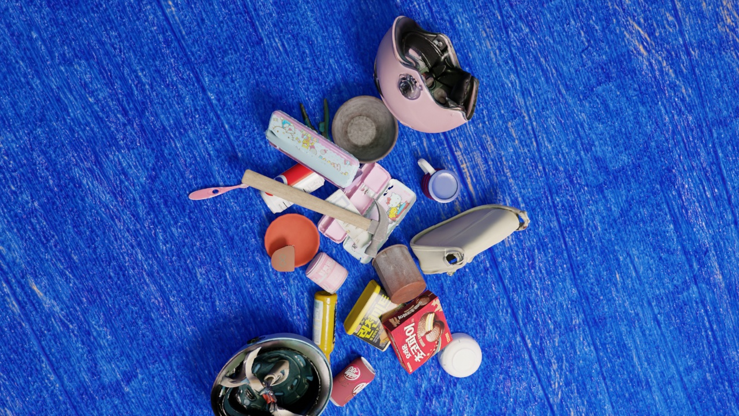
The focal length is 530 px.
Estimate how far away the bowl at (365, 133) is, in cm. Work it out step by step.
Edge pixels: (365, 95), (365, 163)
True size: about 15.0 cm
Size in pixels = 163 - 95 = 68 px
Depth = focal length * true size / size in pixels = 530 * 15.0 / 68 = 116.9 cm
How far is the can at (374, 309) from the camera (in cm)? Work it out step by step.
Edge pixels: (379, 285), (347, 334)
True size: about 13.6 cm
Size in pixels = sqrt((379 - 347)^2 + (334 - 285)^2) = 59 px
Depth = focal length * true size / size in pixels = 530 * 13.6 / 59 = 122.2 cm
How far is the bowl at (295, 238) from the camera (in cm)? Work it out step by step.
Edge pixels: (291, 213), (291, 271)
True size: about 13.0 cm
Size in pixels = 271 - 213 = 58 px
Depth = focal length * true size / size in pixels = 530 * 13.0 / 58 = 118.8 cm
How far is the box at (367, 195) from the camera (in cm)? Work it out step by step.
Edge pixels: (385, 169), (329, 239)
True size: about 20.4 cm
Size in pixels = sqrt((385 - 329)^2 + (239 - 169)^2) = 90 px
Depth = focal length * true size / size in pixels = 530 * 20.4 / 90 = 120.1 cm
